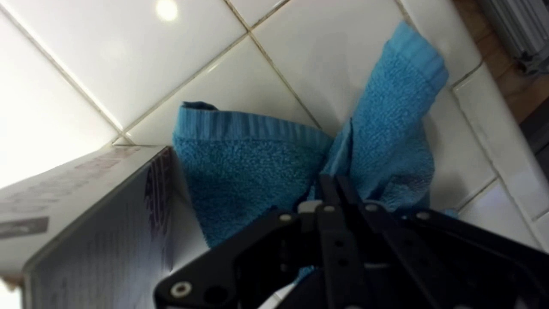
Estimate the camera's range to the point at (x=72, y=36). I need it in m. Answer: 0.20
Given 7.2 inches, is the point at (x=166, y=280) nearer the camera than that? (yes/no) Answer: yes
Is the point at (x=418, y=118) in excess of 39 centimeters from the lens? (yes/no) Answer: no
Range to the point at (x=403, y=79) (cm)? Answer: 17
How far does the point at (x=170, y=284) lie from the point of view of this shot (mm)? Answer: 88
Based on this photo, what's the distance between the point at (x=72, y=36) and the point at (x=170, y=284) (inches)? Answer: 7
